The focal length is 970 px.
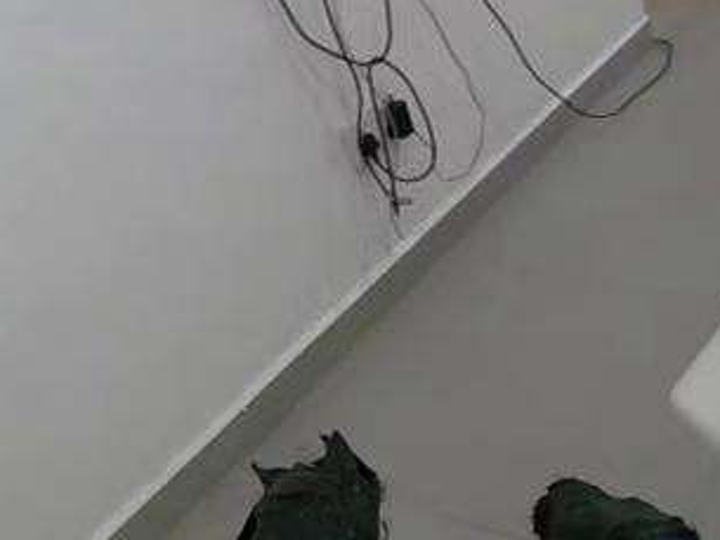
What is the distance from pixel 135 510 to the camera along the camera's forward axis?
1365 millimetres

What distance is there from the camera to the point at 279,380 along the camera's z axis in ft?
5.09

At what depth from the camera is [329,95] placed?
1.59 m

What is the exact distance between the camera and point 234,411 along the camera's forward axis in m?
1.49

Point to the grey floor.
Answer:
(584, 300)

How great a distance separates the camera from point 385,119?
1691 mm

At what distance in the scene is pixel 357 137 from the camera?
165.2cm
